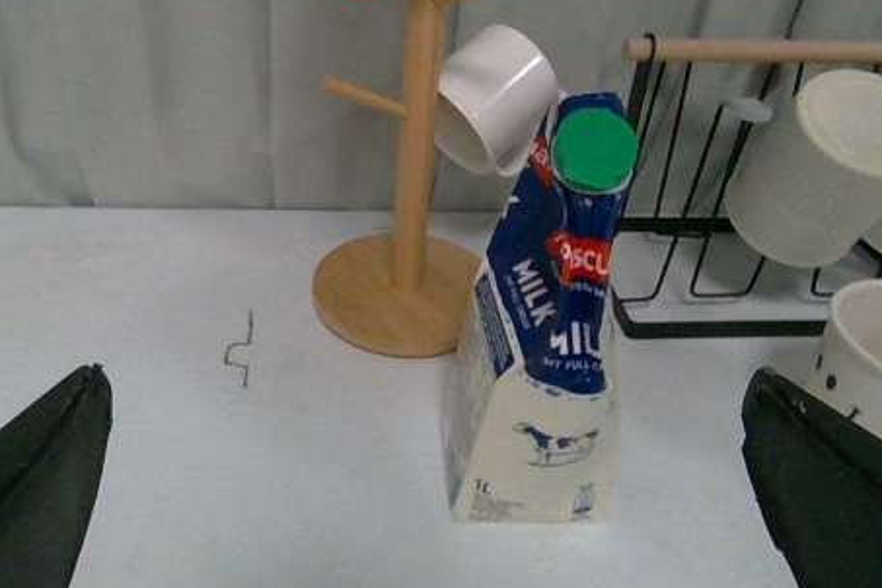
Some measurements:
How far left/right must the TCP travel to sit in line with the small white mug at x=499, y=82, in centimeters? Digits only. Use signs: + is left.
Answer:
-8.5
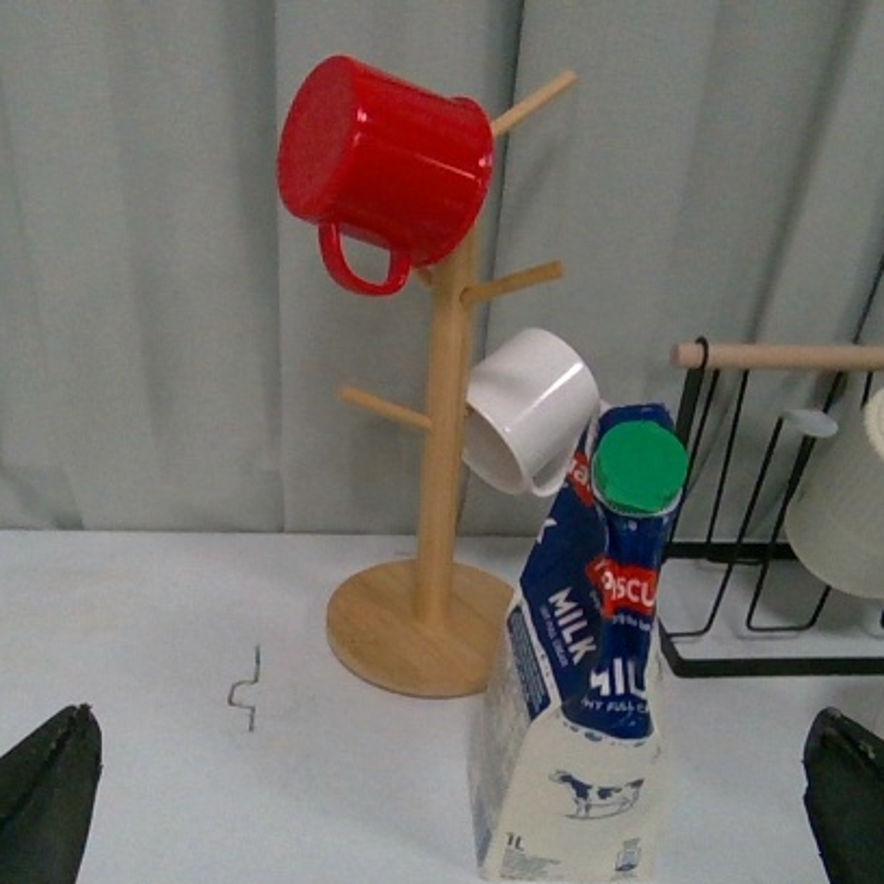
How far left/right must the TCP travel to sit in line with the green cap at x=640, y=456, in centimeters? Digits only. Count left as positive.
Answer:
-8.6
